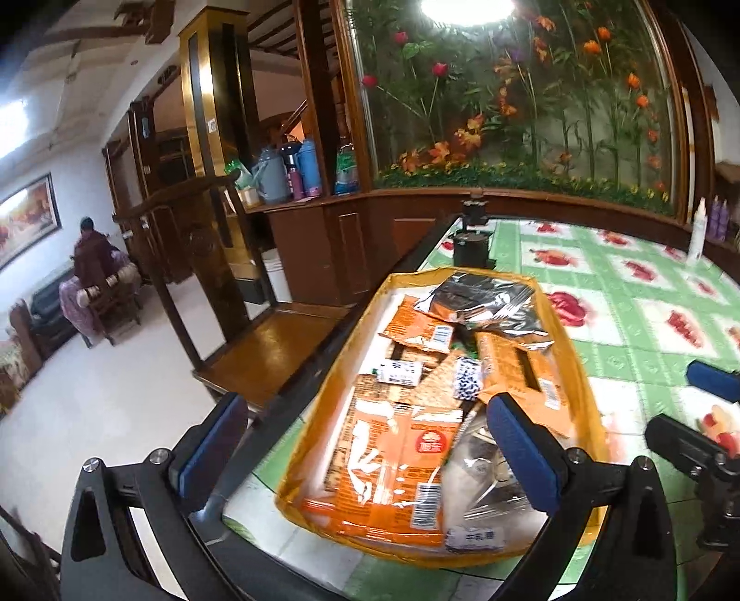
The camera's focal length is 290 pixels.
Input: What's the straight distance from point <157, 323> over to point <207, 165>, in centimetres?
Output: 155.0 centimetres
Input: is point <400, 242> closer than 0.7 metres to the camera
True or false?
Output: False
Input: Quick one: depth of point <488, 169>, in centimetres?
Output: 120.5 centimetres
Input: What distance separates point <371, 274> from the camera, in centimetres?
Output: 169.9 centimetres
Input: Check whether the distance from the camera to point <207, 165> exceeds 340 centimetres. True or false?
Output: False
